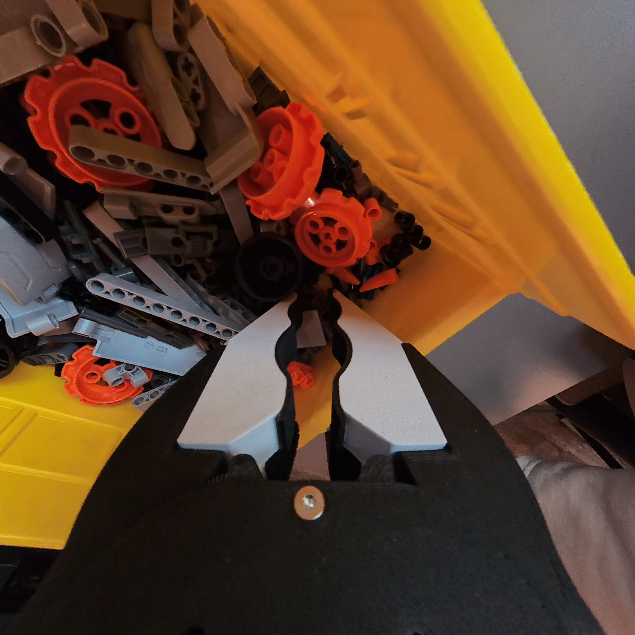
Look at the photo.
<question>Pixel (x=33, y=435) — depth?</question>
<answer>Somewhere near 5.3 in.</answer>
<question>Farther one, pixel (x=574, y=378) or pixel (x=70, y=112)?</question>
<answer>My answer is pixel (x=574, y=378).</answer>
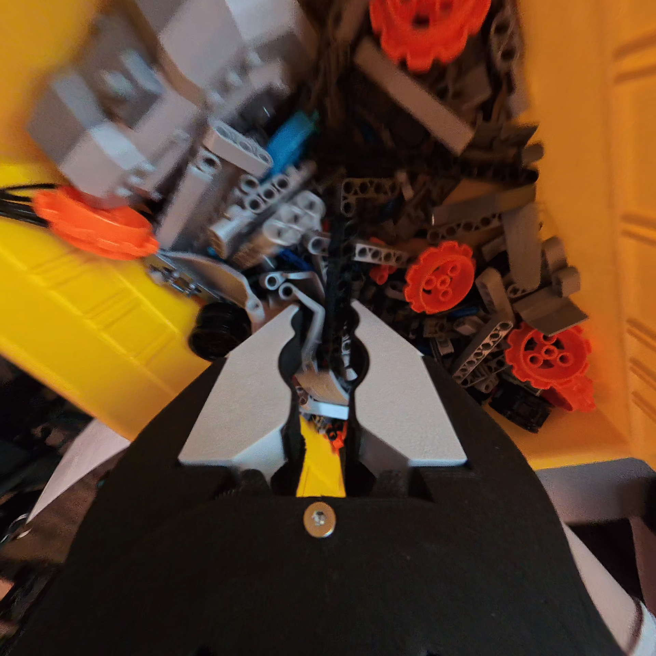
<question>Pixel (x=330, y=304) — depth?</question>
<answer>Somewhere near 5.1 in.</answer>
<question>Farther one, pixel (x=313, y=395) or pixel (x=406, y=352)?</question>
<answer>My answer is pixel (x=313, y=395).</answer>
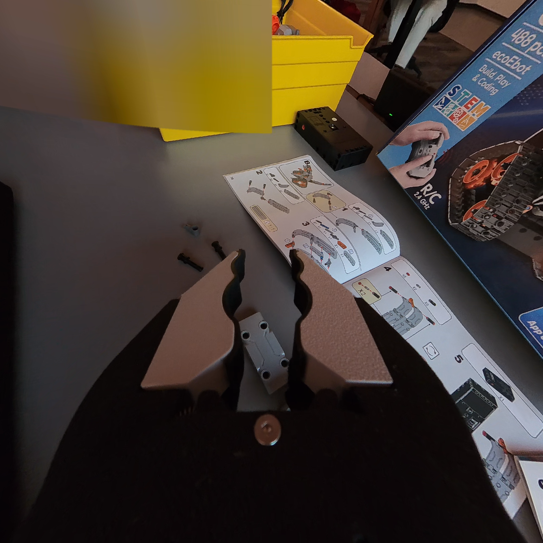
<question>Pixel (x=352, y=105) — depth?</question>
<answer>Somewhere near 16.0 in.</answer>
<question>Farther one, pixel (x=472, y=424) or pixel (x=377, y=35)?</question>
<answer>My answer is pixel (x=377, y=35).</answer>
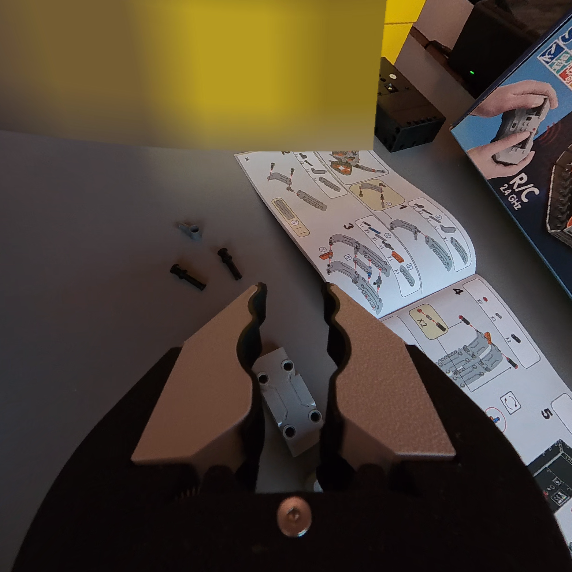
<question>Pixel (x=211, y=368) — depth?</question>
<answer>Somewhere near 3.3 in.</answer>
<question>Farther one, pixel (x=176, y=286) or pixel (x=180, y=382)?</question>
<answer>My answer is pixel (x=176, y=286).</answer>
